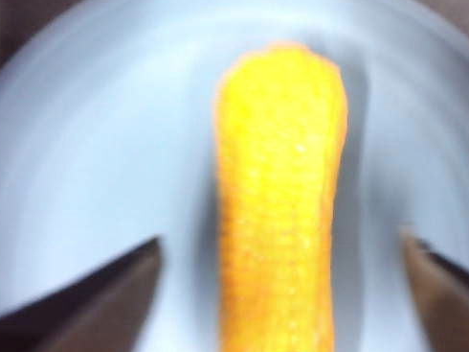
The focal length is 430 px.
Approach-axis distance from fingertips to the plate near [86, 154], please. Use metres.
0.035 metres
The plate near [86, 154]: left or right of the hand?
Left
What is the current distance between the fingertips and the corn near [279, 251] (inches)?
0.7 inches
